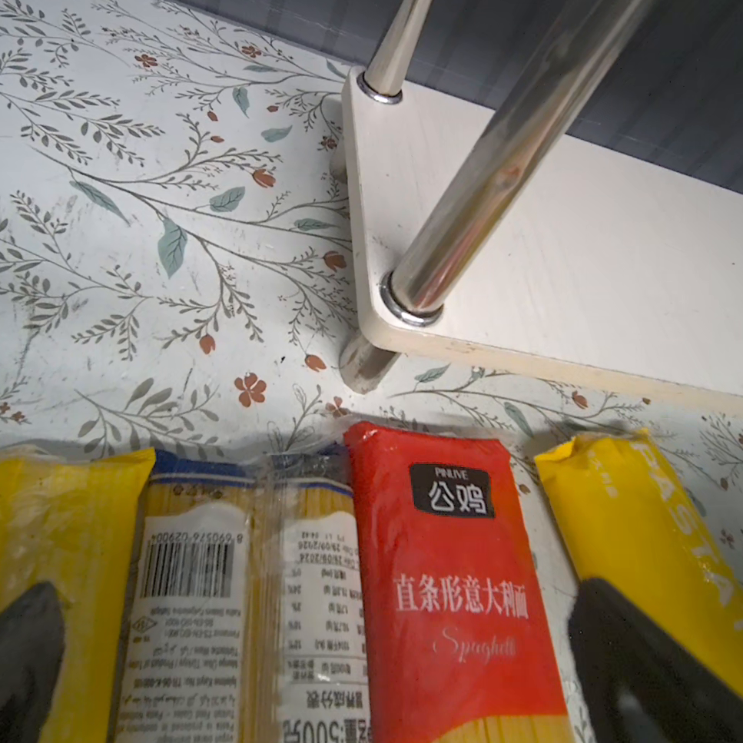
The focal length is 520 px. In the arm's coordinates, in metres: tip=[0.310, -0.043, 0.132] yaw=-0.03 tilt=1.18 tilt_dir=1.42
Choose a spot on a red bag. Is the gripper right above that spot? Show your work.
Red bag: pixel (462, 657)
Going straight down, the gripper lands at: (221, 686)
Offset right in the picture ≈ 0.085 m
Offset up in the picture ≈ 0.010 m
Picture right, in the arm's axes = (cos(yaw), sin(yaw)) = (cos(-0.03), sin(-0.03)) = (1.000, -0.030)
Picture up, in the arm's axes = (-sin(yaw), cos(yaw)) = (0.030, 1.000)
Move = offset right × picture right + offset up × picture up = 0.085 × (1.000, -0.030) + 0.010 × (0.030, 1.000) = (0.085, 0.007) m
Goal = tip + move = (0.310, -0.043) + (0.085, 0.007) = (0.395, -0.036) m
Distance to move = √(0.085² + 0.007²) = 0.085 m
Lined up (within 0.02 m)? 0.085 ≥ 0.02, so no
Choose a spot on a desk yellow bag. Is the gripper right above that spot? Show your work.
Desk yellow bag: pixel (635, 532)
Going straight down, the gripper lands at: (221, 686)
Offset right in the picture ≈ 0.195 m
Offset up in the picture ≈ 0.063 m
Picture right, in the arm's axes = (cos(yaw), sin(yaw)) = (cos(-0.03), sin(-0.03)) = (1.000, -0.030)
Picture up, in the arm's axes = (-sin(yaw), cos(yaw)) = (0.030, 1.000)
Move = offset right × picture right + offset up × picture up = 0.195 × (1.000, -0.030) + 0.063 × (0.030, 1.000) = (0.197, 0.057) m
Goal = tip + move = (0.310, -0.043) + (0.197, 0.057) = (0.507, 0.014) m
Distance to move = √(0.197² + 0.057²) = 0.205 m
Lined up (within 0.02 m)? 0.205 ≥ 0.02, so no
